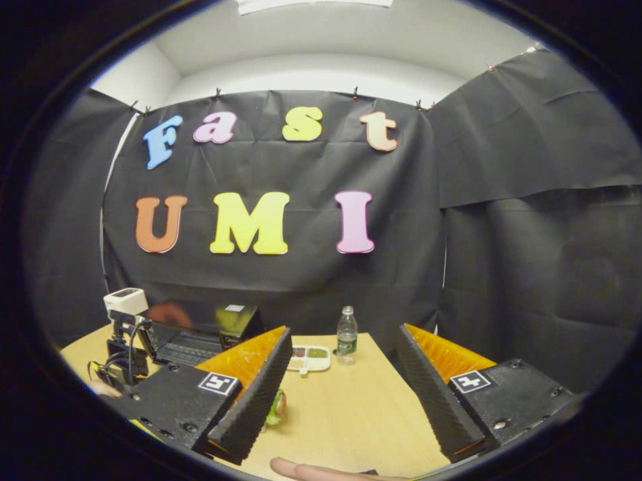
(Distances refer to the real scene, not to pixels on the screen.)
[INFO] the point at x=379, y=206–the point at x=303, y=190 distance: 35.9 cm
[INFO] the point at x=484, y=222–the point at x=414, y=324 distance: 64.6 cm
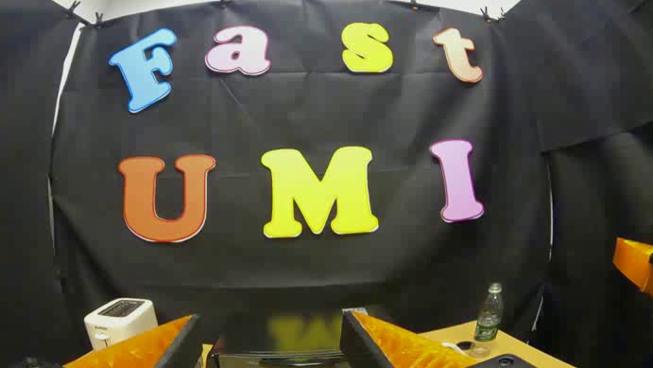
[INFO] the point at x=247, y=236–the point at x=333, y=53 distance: 72.6 cm
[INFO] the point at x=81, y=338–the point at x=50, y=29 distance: 119.7 cm
